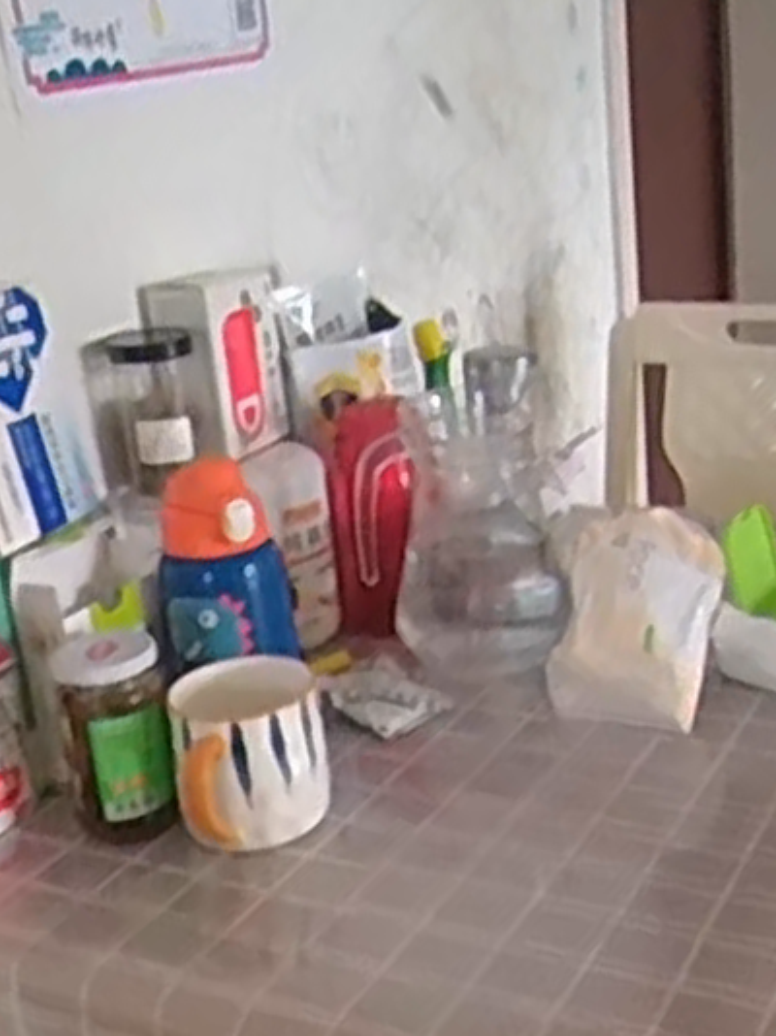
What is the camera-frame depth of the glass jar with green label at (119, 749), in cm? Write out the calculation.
Edge pixels: (96, 632), (133, 843)
Physical size across the view ≈ 12.8 cm
Apparent size = √((133 − 96)² + (843 − 632)²) = 214 px
Focal length ≈ 1370 px
Distance = focal length × physical size ÷ apparent size = 1370 × 12.8 ÷ 214 = 81.9 cm
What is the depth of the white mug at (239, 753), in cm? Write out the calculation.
Edge pixels: (248, 656), (248, 852)
Physical size across the view ≈ 11.5 cm
Apparent size = 852 − 656 = 196 px
Distance = focal length × physical size ÷ apparent size = 1370 × 11.5 ÷ 196 = 80.4 cm
